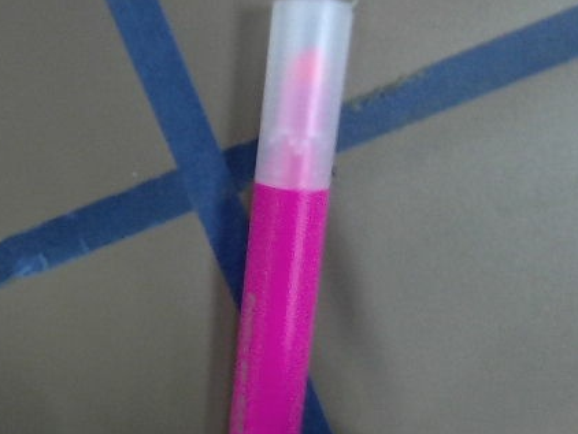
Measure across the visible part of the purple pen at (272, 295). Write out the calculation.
Real size ≈ 1.6 cm
Edges: (244, 292), (315, 300)
Size in pixels = √((315 − 244)² + (300 − 292)²) = 71 px
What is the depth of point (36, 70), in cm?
13.3
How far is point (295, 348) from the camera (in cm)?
14.0
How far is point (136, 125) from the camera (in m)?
0.14
